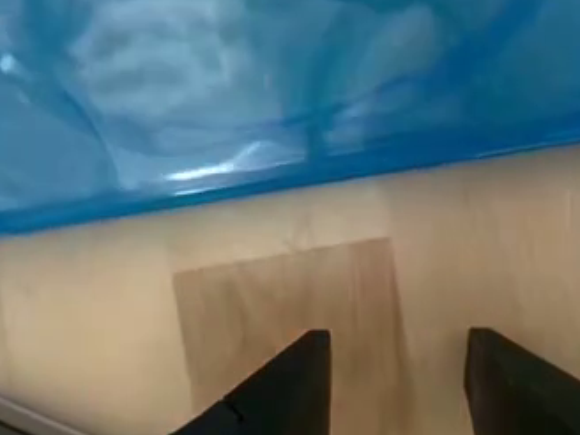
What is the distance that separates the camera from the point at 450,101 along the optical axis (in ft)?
0.357

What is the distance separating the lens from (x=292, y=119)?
0.380 ft

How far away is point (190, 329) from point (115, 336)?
0.058 ft

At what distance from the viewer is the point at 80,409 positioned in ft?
0.438

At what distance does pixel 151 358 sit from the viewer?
0.128m

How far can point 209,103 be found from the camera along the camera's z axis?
0.119 m

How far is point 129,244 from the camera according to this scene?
0.420 feet

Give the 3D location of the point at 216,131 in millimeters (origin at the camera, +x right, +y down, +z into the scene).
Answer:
(-14, -17, 119)

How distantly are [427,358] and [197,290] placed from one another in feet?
0.166

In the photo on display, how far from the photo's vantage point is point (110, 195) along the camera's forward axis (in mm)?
120

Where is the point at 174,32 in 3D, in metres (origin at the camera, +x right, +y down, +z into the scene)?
(-0.023, -0.037, 0.121)

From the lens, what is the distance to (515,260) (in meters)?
0.110

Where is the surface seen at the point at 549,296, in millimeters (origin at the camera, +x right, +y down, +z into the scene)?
(52, 16, 108)

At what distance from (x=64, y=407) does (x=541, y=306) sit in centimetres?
10.8

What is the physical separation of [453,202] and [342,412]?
5.0cm

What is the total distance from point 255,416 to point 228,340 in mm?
55

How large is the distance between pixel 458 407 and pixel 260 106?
0.073 m

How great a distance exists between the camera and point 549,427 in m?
0.066
